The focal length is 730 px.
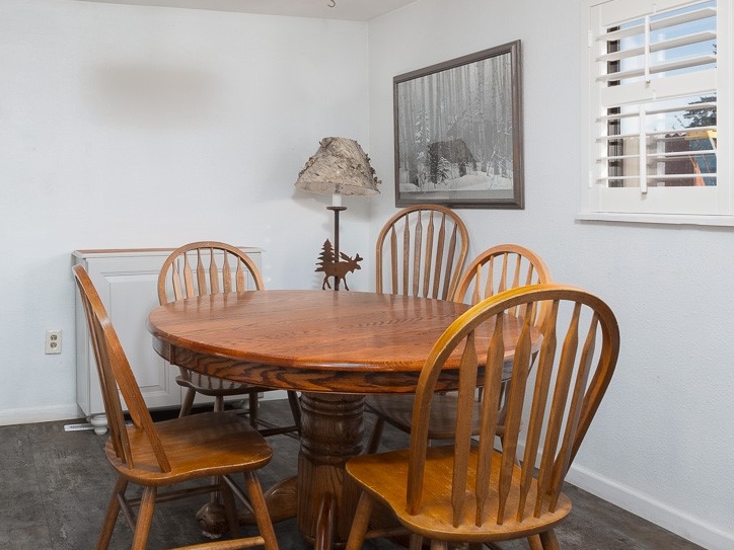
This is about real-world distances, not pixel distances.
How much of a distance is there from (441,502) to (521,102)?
2.01 m

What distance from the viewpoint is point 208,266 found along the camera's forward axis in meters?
3.60

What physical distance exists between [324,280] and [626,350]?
5.19 feet

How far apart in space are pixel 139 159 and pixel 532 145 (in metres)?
1.97

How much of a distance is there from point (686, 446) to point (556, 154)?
1.15m

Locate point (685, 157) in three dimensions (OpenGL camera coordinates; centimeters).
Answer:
(103, 41, -269)

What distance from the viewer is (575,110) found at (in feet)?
9.99

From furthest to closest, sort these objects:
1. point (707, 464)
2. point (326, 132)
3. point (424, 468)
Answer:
point (326, 132) > point (707, 464) > point (424, 468)

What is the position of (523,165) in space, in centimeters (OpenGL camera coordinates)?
(64, 49, -332)

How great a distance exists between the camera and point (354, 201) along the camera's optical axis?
446cm

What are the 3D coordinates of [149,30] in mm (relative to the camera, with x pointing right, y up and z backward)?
(-1174, 1326, -3713)

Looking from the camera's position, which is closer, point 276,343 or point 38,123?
point 276,343

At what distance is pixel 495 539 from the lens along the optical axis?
1.70 m

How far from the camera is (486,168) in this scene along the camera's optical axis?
352 cm

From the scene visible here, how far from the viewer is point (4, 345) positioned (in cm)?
349

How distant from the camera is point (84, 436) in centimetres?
343

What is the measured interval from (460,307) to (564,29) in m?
1.24

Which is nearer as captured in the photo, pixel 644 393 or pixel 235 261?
pixel 644 393

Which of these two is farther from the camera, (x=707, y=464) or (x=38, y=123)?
(x=38, y=123)

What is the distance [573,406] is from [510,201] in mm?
1775

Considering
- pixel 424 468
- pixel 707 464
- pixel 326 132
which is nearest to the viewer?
pixel 424 468

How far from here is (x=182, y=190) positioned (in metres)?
3.92

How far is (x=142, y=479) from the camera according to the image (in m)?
1.84
